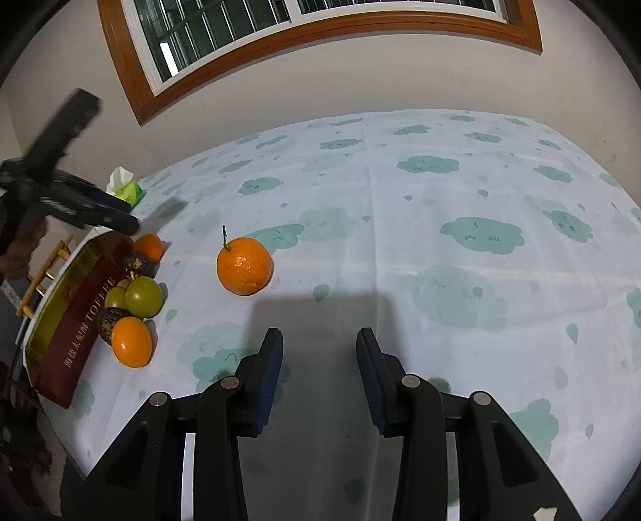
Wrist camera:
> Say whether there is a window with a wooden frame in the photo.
Yes, a window with a wooden frame is on the wall at the top.
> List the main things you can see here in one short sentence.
There are orange, green and dark brown fruits, a box, a patterned tablecloth, a window and black grippers.
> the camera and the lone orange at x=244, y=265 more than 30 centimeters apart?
No.
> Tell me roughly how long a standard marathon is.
A standard marathon is about 42.2 kilometres long.
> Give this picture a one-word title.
Fruit
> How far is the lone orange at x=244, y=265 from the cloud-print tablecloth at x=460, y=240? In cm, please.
15.2
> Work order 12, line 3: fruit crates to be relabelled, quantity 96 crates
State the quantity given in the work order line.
96 crates
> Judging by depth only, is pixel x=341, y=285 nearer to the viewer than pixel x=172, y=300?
Yes.
